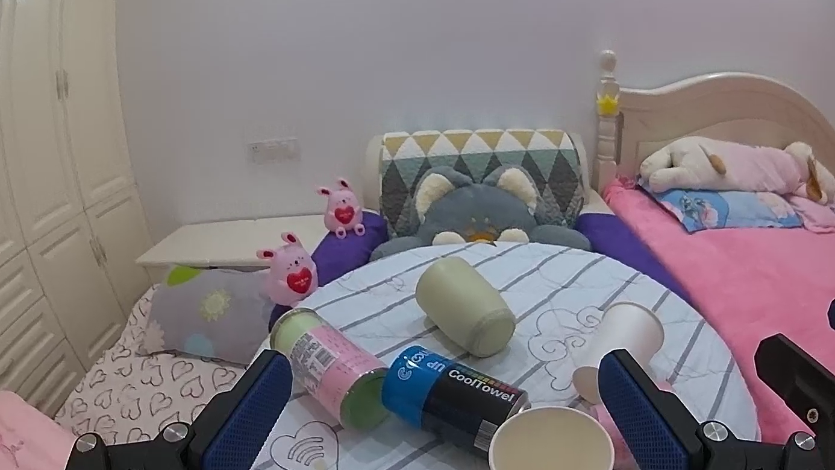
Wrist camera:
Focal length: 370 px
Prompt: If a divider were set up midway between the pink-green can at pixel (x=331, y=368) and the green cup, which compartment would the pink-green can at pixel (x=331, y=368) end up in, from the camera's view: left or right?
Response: left

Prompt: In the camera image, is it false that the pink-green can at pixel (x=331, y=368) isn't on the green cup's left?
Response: yes

